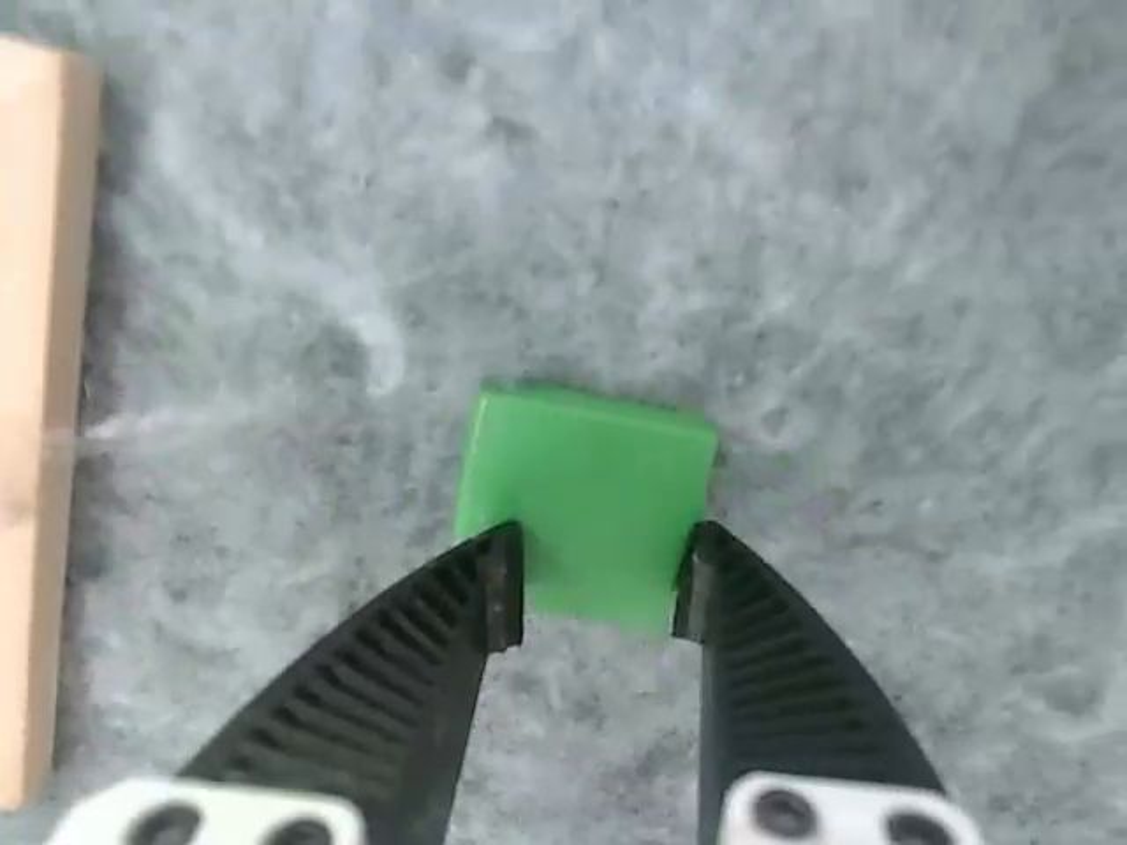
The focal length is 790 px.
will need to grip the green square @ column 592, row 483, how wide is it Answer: Approx. 1.4 inches.
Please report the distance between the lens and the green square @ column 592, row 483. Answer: Approx. 4.5 inches.
